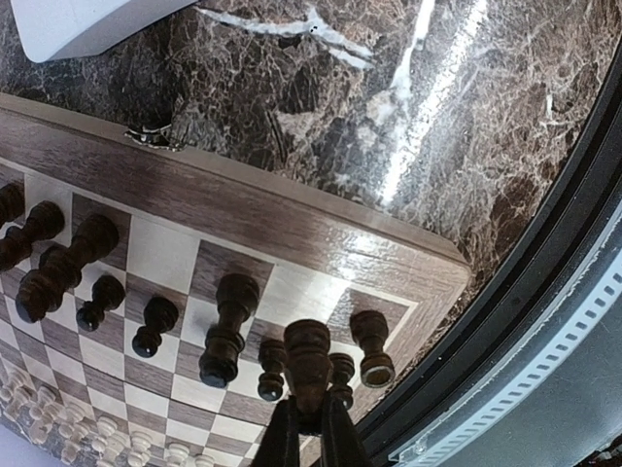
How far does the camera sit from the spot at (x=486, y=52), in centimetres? 10.9 cm
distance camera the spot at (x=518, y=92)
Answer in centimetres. 11.6 cm
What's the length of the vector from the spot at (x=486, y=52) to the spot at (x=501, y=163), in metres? 0.051 m
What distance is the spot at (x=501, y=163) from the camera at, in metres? 0.131 m
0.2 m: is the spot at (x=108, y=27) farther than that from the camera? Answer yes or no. no
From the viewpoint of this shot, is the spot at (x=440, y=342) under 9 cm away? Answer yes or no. no
